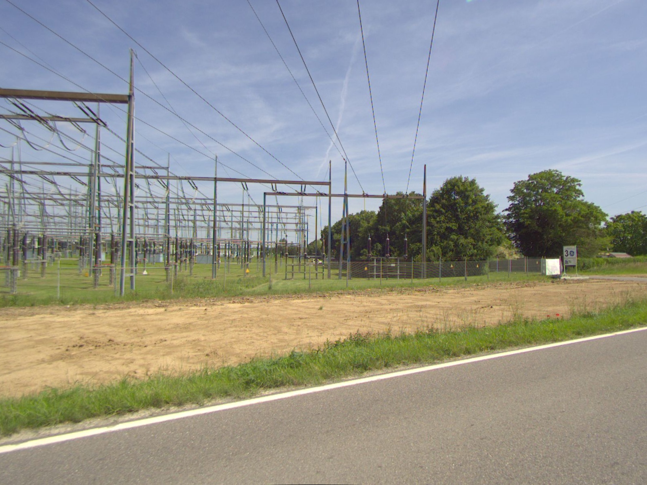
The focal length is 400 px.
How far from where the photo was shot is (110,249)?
4626 cm

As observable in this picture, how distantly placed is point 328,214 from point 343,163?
62.6ft

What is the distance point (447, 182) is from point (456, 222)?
17.6 feet

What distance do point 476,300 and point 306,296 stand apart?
7959 mm

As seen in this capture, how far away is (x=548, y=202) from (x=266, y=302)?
1895 inches

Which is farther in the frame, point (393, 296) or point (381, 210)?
point (381, 210)

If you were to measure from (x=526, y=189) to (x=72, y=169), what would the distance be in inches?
2630

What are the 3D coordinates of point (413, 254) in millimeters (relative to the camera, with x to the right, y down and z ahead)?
(11664, 1444, 52200)

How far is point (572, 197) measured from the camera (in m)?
58.6

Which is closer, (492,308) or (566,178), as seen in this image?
(492,308)

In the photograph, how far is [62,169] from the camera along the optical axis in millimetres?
59854

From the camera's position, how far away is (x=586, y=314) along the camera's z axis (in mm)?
9698

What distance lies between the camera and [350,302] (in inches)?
654

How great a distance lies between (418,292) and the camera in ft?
72.2

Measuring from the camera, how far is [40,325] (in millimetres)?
11748

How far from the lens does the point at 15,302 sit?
16.8 m

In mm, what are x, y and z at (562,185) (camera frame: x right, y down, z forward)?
(34328, -7806, 57787)

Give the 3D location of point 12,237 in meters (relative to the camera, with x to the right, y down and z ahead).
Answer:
(-28.96, -0.45, 36.59)

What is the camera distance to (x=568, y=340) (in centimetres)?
691

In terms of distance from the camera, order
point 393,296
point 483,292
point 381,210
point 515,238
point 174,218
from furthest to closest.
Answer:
point 381,210 → point 515,238 → point 174,218 → point 483,292 → point 393,296

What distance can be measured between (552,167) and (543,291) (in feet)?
150

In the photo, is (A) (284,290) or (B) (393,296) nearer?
(B) (393,296)

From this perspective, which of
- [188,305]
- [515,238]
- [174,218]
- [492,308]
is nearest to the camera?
[492,308]
